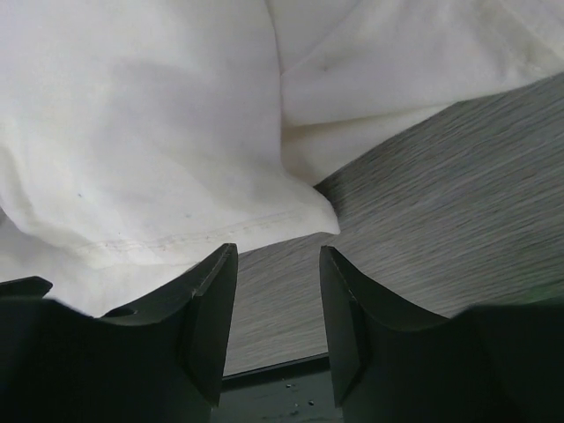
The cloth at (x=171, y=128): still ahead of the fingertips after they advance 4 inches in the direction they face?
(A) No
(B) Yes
(A) No

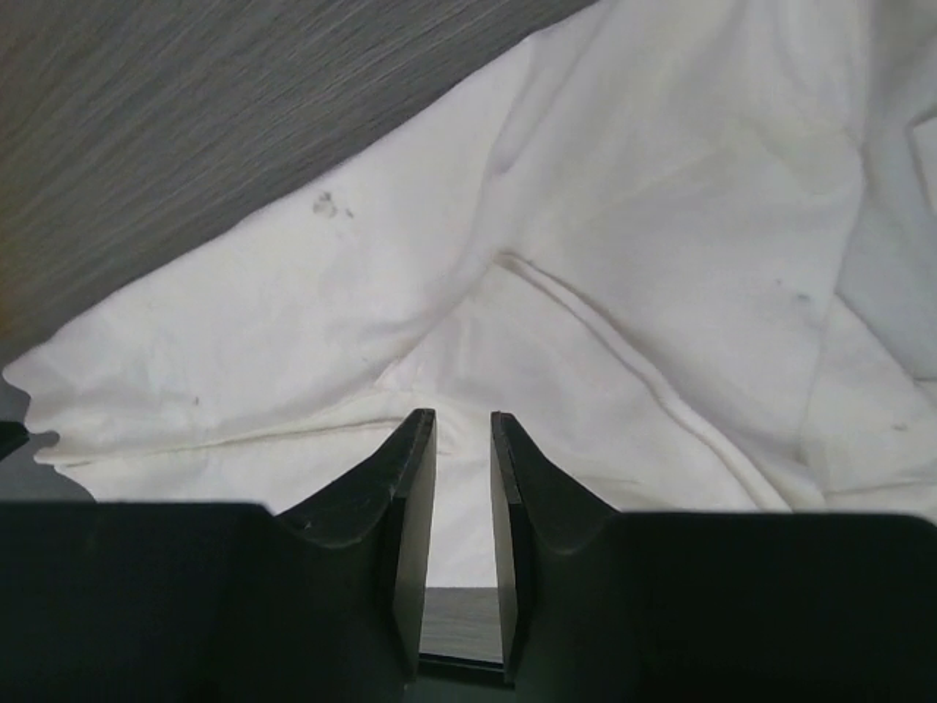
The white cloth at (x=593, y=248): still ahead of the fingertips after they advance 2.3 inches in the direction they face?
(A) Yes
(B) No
(A) Yes

